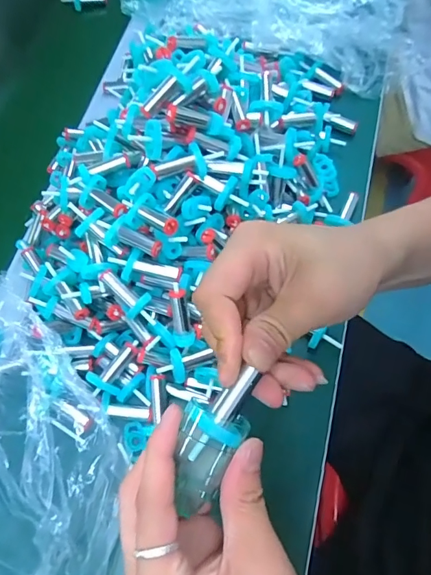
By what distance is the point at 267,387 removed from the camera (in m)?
0.23

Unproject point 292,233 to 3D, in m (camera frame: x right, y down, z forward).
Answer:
(0.042, -0.030, 0.237)

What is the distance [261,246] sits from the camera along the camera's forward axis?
0.738ft

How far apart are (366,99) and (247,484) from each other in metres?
0.47

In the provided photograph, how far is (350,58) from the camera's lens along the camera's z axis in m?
0.52

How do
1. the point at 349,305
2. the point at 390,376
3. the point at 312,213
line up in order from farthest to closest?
the point at 390,376
the point at 312,213
the point at 349,305

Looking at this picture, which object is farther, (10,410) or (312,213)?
(312,213)

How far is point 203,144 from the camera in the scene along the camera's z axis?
369 mm

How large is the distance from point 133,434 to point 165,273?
0.14 metres

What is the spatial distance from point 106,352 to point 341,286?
231mm

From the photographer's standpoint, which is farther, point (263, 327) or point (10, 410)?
point (10, 410)

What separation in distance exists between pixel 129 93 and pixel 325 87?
0.23m

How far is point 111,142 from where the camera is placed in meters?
0.40

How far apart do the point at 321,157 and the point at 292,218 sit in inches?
3.73

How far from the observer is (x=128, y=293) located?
35.2 cm

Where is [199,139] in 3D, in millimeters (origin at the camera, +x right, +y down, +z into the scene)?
(-14, -127, 366)

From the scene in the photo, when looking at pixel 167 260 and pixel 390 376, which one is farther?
pixel 390 376

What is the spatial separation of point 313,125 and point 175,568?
42.3 cm

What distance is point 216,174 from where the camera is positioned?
1.231 ft

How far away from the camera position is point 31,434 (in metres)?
0.28

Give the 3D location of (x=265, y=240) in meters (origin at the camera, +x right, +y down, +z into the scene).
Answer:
(0.026, -0.025, 0.227)

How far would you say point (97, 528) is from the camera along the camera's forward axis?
0.30m

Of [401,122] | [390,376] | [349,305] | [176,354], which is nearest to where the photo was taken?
[349,305]
